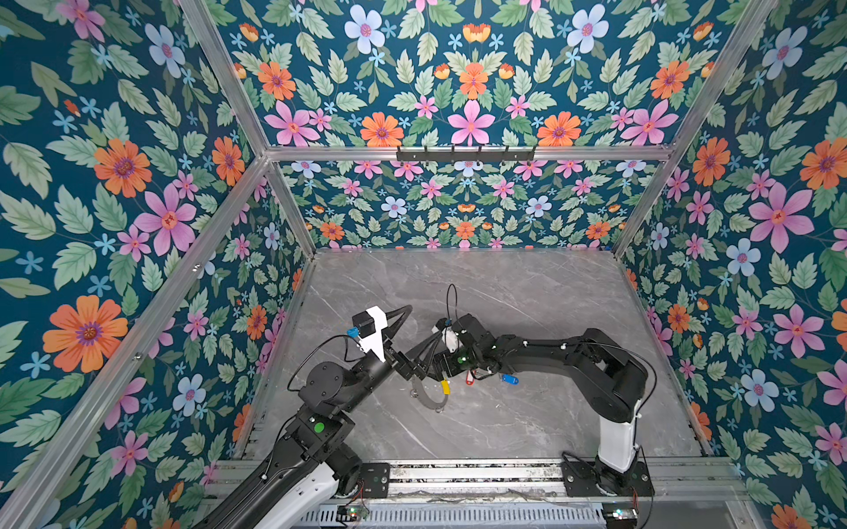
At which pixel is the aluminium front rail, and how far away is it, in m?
(502, 479), 0.766 m
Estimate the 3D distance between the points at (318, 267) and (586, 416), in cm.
99.5
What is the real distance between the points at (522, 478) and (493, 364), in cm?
31.1
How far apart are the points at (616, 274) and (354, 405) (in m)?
0.993
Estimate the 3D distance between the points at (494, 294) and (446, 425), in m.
0.455
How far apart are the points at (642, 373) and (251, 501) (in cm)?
61.9
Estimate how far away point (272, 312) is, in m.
1.029
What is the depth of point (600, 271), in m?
1.171
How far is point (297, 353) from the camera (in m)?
0.971
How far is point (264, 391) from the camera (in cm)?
94.5
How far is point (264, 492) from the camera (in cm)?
46.3
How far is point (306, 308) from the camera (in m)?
1.073
